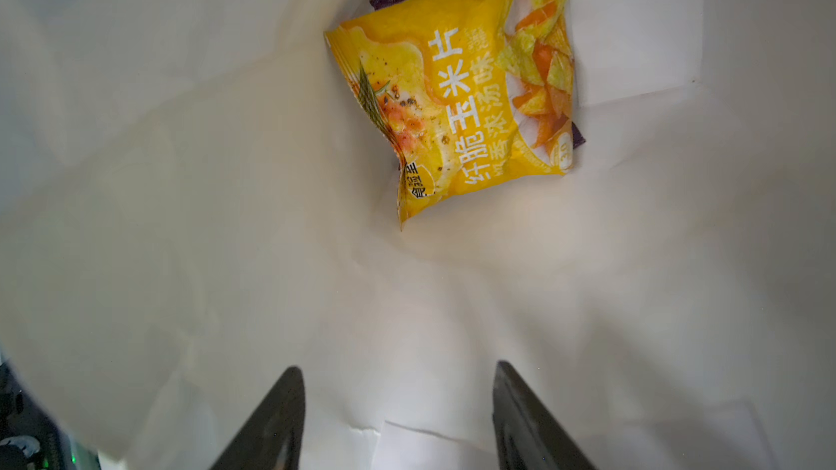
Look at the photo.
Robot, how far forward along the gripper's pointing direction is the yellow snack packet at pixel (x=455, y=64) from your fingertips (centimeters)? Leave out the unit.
13.5

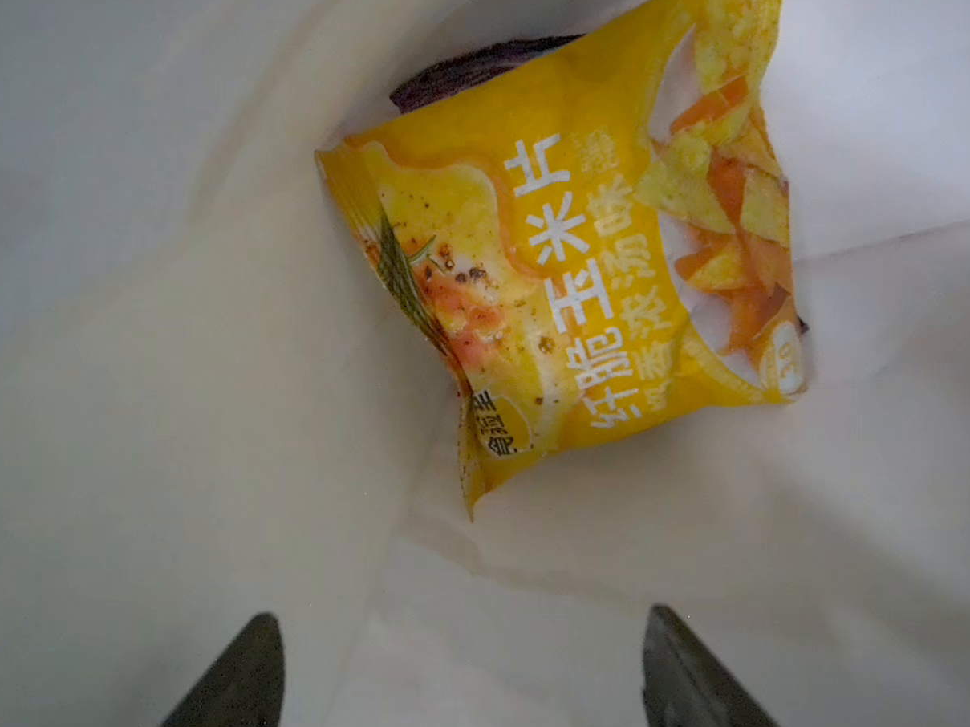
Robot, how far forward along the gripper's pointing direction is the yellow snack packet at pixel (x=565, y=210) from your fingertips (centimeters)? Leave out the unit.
8.9

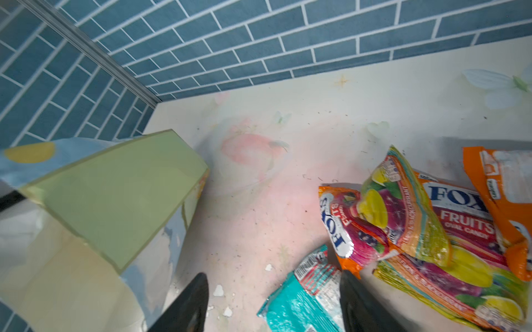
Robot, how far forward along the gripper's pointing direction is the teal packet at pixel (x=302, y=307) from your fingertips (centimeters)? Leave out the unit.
7.6

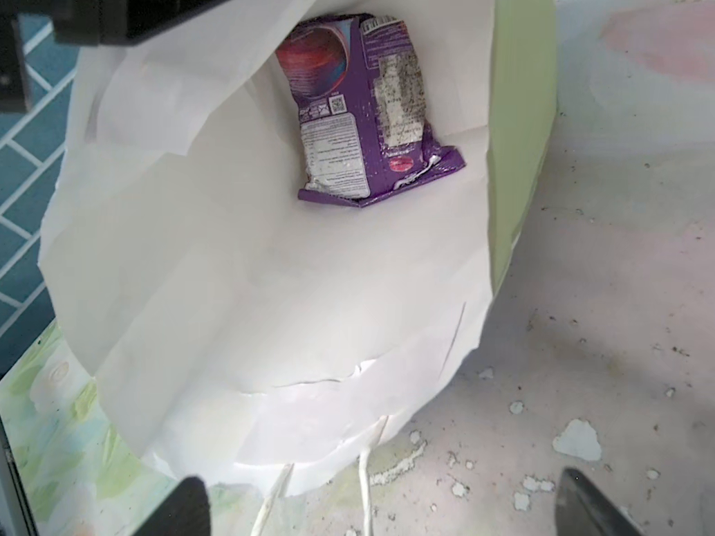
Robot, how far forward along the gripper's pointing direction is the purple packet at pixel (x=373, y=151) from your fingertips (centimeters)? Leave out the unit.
24.9

